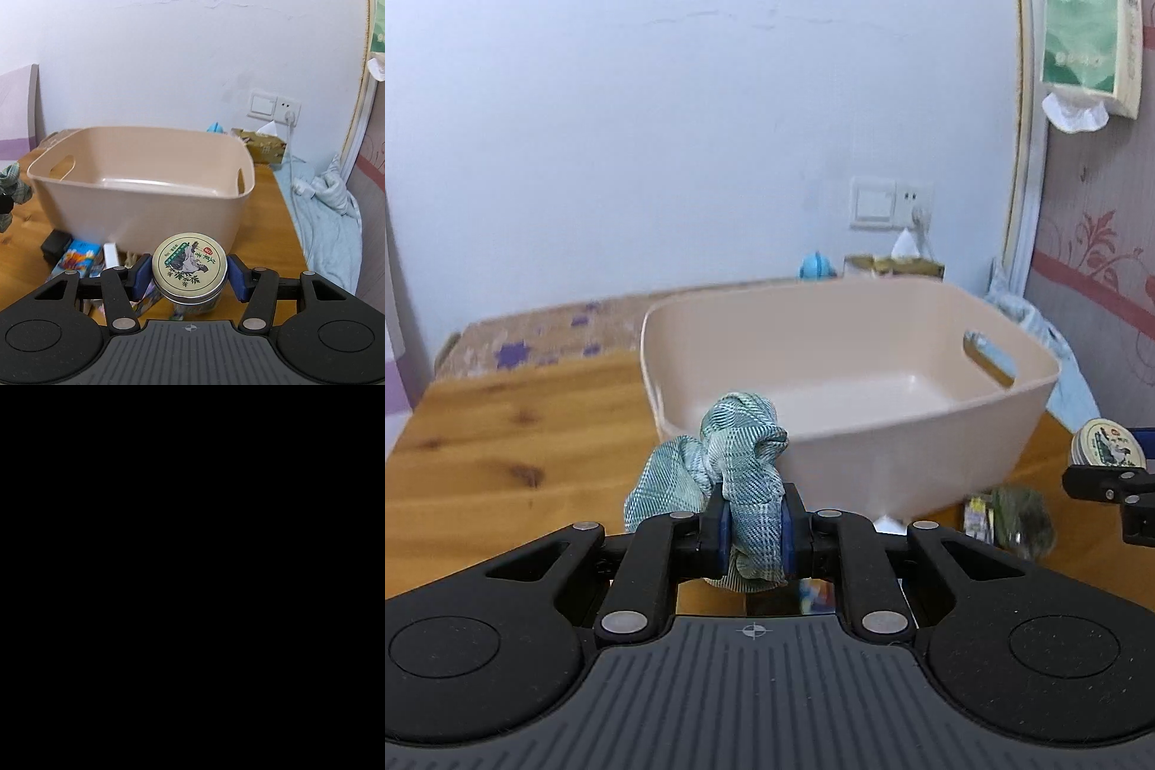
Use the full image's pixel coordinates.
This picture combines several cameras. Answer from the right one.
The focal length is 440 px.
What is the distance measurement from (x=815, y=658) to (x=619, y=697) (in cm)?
2.7

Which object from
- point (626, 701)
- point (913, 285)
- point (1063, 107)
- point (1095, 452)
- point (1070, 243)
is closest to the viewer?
point (626, 701)

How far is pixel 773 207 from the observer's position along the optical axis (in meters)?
0.684

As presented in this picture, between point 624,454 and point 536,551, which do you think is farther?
point 624,454

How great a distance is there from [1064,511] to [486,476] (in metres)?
0.517

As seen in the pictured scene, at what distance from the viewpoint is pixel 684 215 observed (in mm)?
651

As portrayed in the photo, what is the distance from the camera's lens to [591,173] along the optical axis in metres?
0.572

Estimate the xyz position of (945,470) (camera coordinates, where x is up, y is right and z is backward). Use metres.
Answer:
(-0.056, 0.117, -0.274)

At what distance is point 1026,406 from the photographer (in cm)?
26.6

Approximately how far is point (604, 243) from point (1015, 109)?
2.785ft

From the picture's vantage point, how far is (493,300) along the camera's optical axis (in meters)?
0.622

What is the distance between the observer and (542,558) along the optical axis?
0.264 ft

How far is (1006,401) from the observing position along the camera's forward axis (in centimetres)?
25.1

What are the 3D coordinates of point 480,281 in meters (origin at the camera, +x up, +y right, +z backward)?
(0.172, -0.472, -0.597)

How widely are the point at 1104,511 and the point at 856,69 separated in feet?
2.328

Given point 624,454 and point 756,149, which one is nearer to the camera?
point 624,454

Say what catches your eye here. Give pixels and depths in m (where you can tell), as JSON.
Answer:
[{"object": "beige plastic basket", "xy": [876, 450], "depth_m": 0.236}, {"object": "crumpled teal checked cloth", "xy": [727, 462], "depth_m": 0.134}, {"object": "clear bag", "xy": [1018, 518]}]

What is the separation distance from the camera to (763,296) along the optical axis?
391mm
